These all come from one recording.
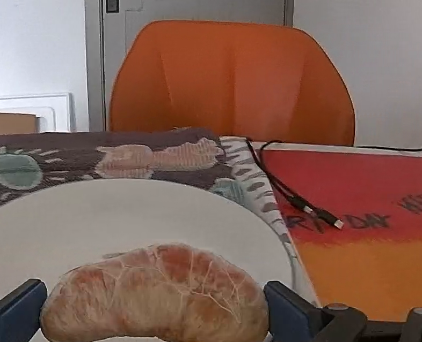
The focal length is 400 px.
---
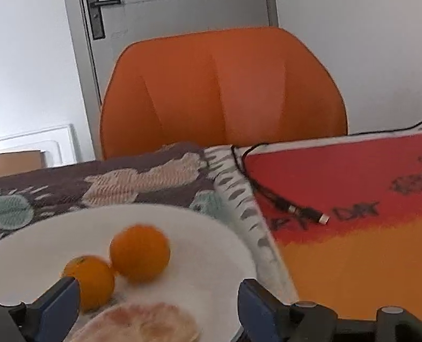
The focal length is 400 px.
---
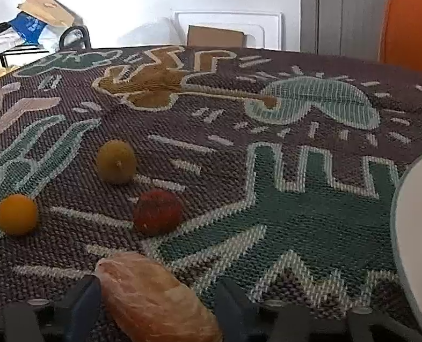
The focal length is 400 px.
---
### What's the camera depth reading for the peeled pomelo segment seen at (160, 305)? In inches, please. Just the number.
6.1

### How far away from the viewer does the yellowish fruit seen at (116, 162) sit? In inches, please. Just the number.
9.4

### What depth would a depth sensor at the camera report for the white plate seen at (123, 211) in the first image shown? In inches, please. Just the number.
11.6

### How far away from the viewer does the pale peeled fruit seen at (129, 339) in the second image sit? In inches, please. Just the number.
7.9

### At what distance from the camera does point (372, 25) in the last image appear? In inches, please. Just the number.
57.4

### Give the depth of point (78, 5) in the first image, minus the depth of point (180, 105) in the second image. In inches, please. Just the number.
29.1

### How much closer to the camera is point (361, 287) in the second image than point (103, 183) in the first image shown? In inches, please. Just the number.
1.6

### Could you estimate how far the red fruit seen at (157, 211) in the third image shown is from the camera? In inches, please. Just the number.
8.0

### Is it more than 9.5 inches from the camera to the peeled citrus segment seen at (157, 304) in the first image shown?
no

